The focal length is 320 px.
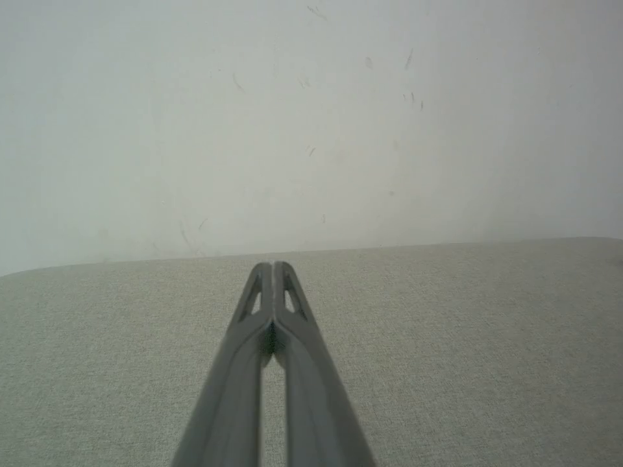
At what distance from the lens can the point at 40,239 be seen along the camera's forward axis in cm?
53.0

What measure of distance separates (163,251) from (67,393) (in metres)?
0.367

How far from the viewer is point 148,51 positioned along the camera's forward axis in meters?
0.426

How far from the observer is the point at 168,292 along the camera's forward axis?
36.1 centimetres

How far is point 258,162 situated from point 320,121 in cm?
12.2

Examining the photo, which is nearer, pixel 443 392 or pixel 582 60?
pixel 443 392

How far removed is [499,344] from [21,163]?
69.4 centimetres

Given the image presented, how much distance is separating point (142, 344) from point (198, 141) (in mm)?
332

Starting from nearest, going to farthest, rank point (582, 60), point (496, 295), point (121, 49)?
1. point (496, 295)
2. point (121, 49)
3. point (582, 60)

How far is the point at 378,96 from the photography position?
515 mm

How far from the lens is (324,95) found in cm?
50.0

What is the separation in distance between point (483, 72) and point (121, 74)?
0.566 meters

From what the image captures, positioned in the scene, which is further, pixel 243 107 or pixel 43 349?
pixel 243 107

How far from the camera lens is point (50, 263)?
553mm

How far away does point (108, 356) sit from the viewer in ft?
0.891

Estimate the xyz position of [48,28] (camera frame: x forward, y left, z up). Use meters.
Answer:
(0.389, 0.363, 0.285)

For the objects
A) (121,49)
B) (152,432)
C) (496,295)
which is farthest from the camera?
(121,49)

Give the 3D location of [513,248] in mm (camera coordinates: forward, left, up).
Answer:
(510, -307, -22)

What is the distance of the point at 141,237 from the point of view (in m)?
0.562

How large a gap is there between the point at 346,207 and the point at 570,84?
44.0 centimetres

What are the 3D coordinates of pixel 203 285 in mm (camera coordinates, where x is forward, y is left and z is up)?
(380, 132, -64)

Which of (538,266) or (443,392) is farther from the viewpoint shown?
(538,266)

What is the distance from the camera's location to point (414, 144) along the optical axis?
1.859 feet
